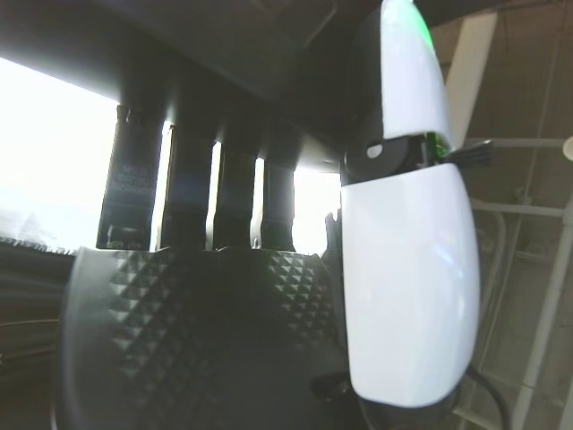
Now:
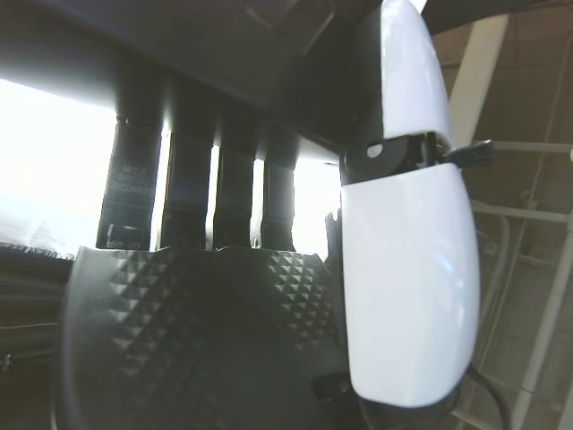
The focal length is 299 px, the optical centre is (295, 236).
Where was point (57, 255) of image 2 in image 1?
[47, 248]
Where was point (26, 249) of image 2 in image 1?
[15, 242]
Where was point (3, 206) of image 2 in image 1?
out of view
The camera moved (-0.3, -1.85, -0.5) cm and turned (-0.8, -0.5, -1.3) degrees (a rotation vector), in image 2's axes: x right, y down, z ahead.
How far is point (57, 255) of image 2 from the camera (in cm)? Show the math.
Match in image 1: (47, 248)
Lens distortion: too large to triangulate
Depth by eye ≈ 33.8 cm
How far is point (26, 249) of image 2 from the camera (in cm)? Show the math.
Match in image 1: (15, 242)
Lens distortion: too large to triangulate
Depth by eye ≈ 31.5 cm
